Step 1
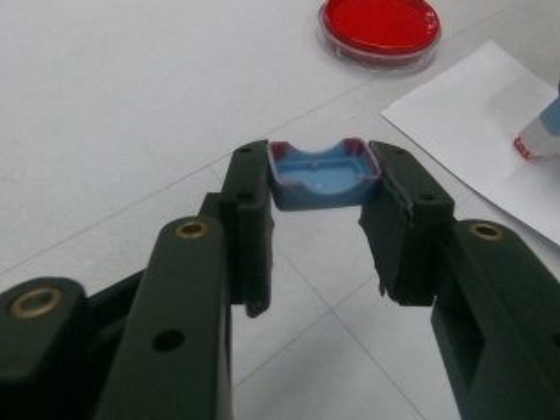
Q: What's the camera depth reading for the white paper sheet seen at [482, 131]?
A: About 20.8 cm
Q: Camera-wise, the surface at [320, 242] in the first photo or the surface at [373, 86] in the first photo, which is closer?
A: The surface at [320, 242] in the first photo
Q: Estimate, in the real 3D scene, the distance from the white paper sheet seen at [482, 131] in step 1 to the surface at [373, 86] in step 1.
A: About 6.7 cm
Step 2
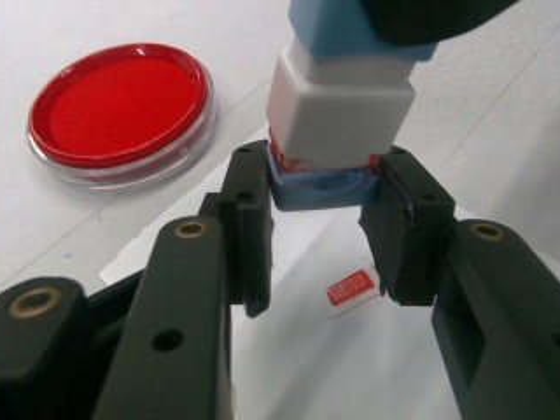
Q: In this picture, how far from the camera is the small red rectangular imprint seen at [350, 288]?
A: About 12.4 cm
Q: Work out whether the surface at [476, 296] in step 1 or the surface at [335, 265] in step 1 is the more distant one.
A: The surface at [335, 265] in step 1
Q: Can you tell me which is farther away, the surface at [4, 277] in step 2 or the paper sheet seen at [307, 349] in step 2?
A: The surface at [4, 277] in step 2
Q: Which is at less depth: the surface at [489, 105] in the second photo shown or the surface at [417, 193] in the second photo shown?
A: The surface at [417, 193] in the second photo shown
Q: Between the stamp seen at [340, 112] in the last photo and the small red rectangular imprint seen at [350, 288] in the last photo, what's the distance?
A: About 6.6 cm
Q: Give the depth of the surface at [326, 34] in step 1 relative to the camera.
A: About 23.7 cm
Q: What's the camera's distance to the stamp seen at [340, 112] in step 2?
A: About 7.8 cm
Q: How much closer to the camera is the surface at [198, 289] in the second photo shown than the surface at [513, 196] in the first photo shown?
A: 12.3 cm
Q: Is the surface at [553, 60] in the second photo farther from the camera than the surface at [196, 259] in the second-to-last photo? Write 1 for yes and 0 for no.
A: 1
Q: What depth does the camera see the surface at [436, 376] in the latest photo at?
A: About 10.7 cm
